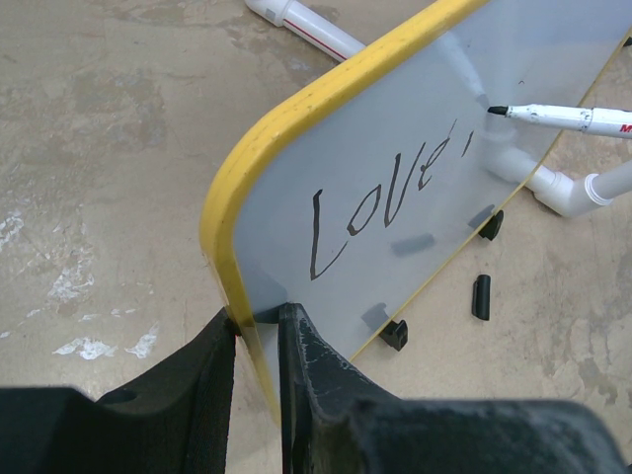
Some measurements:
> Who is nearer to the camera, the surface at column 615, row 351 or the surface at column 185, row 371?
the surface at column 185, row 371
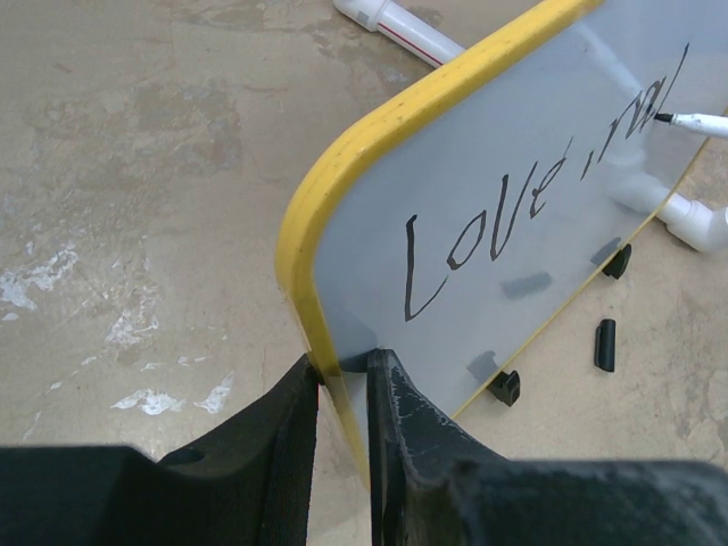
> Who is nearer to the camera, the surface at column 429, row 196 or the surface at column 485, row 331?
the surface at column 429, row 196
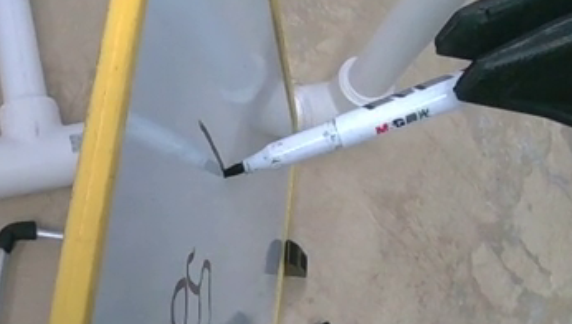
> Who is nearer to the camera, the surface at column 539, row 147 or the surface at column 184, row 238?
the surface at column 184, row 238
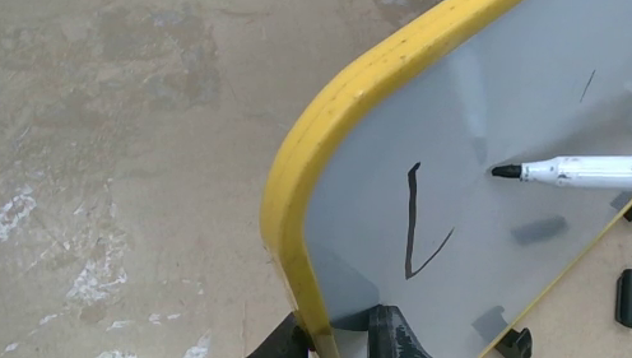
> Who is nearer to the camera, the surface at column 630, row 112 or the surface at column 120, row 35?
the surface at column 630, row 112
